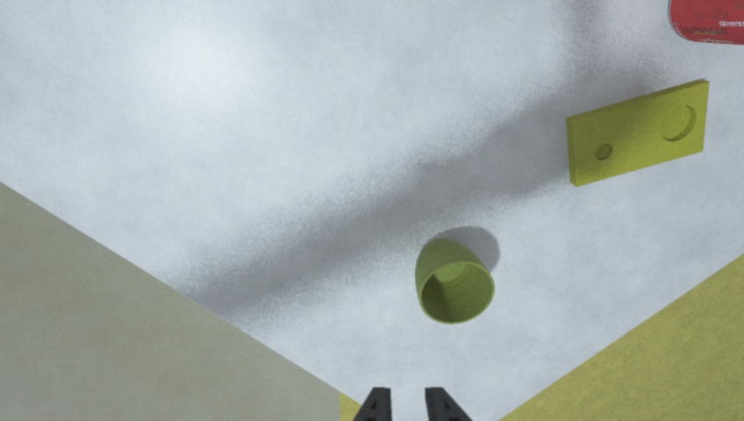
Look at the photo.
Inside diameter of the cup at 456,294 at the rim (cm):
5.1
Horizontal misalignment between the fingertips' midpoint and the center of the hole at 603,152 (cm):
17.1
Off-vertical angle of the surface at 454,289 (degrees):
14
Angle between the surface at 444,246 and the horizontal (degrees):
81
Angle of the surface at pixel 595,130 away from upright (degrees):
90
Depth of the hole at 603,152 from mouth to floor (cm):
0.4
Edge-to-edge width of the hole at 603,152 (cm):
1.3
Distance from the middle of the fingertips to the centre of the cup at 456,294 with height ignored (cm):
7.9
